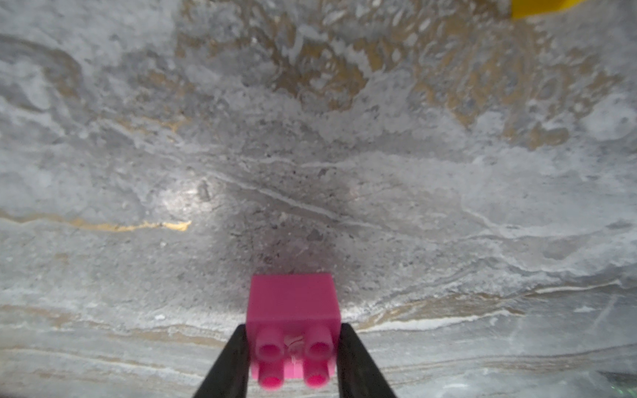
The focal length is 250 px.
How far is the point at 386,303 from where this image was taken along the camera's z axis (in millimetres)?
110

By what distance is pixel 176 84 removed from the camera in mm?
64

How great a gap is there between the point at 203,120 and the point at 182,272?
5.5cm

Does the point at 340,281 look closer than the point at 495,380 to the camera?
Yes

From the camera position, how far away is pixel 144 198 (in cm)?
7.6

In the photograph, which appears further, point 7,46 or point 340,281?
point 340,281

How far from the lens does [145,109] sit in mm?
65

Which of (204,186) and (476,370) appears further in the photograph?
(476,370)

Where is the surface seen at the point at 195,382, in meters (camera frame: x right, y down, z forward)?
(-0.063, 0.087, 0.120)

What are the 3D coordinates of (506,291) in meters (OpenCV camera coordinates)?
(0.081, 0.037, 0.116)

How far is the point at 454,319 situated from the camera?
120 mm

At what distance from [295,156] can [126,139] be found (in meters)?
0.050

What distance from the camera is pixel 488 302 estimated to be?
0.118 meters

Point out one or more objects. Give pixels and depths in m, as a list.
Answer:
- square pink brick (291, 307): 0.086 m

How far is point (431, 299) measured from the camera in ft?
0.369

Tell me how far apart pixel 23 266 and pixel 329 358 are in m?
0.114

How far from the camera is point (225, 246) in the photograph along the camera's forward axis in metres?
0.088

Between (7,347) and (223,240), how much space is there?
11.3 cm
